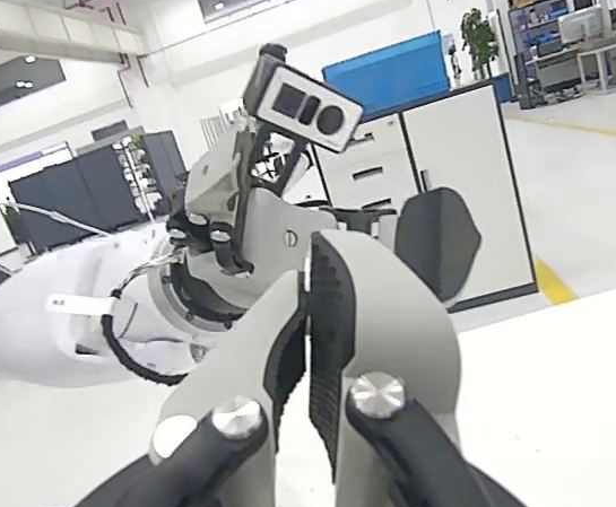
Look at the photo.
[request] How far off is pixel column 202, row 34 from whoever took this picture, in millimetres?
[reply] 5968 mm
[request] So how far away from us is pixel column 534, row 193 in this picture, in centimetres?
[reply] 361.3 cm
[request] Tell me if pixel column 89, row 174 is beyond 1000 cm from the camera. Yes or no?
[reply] No
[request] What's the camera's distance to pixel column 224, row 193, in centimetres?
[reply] 26.1 cm
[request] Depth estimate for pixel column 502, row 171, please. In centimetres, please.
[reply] 204.4 cm
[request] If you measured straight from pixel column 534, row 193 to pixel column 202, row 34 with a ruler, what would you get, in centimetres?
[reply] 408.4 cm
